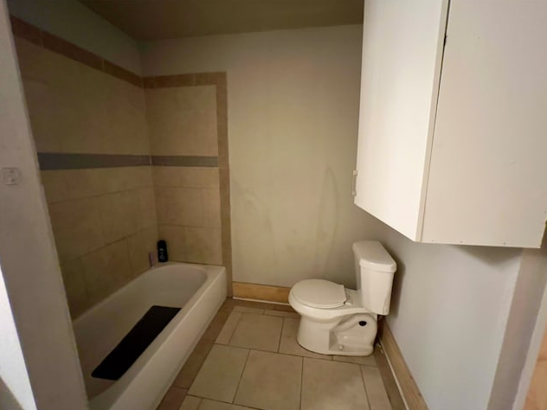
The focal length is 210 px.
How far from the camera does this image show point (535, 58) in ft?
1.47

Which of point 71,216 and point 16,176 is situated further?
point 71,216

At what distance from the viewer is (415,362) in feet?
3.71

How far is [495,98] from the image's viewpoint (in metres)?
0.48

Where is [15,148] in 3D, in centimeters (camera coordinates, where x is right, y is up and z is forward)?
(-66, 15, 55)

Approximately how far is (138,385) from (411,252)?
157 cm

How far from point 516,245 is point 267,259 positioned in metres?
1.64

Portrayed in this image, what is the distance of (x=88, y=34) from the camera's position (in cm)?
142

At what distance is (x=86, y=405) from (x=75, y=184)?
1.17 m

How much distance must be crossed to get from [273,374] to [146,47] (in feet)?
8.85

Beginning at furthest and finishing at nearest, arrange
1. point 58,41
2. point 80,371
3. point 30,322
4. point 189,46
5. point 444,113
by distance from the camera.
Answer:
point 189,46 → point 58,41 → point 80,371 → point 30,322 → point 444,113

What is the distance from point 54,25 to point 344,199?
216cm

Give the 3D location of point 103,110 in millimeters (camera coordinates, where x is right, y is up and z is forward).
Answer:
(-1215, 676, 1533)

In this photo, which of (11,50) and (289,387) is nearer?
(11,50)

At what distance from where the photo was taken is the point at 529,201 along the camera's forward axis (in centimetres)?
51

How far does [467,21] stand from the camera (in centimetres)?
45

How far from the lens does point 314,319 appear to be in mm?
1452

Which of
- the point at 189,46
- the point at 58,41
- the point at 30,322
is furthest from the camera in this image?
the point at 189,46

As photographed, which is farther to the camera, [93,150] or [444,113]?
[93,150]

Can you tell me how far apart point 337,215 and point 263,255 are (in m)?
0.75

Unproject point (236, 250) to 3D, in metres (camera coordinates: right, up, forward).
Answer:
(-0.35, -0.43, 2.03)

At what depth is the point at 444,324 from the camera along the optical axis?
0.90m

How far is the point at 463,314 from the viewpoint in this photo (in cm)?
79
